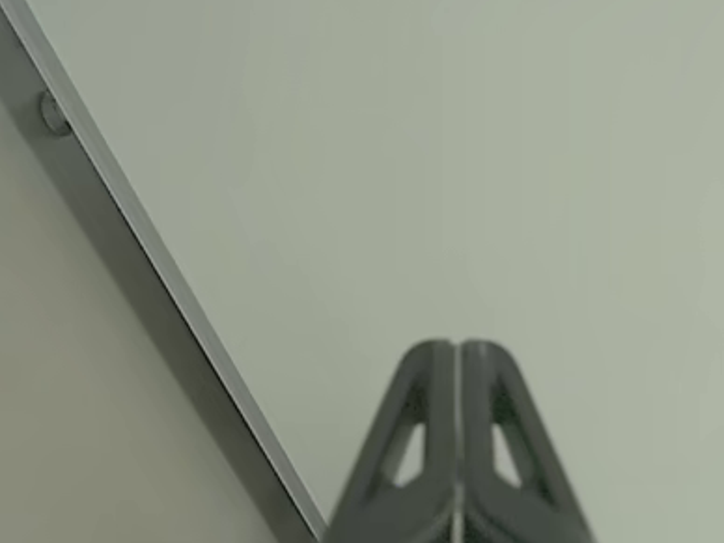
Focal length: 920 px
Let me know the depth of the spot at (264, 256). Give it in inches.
29.3 inches
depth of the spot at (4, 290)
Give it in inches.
27.8 inches
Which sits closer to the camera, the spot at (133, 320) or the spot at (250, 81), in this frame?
the spot at (250, 81)
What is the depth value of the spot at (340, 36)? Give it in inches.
24.4 inches
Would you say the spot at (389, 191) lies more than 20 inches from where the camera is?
yes
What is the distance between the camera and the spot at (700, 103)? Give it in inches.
23.1 inches
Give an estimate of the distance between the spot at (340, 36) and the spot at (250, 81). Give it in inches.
3.0 inches
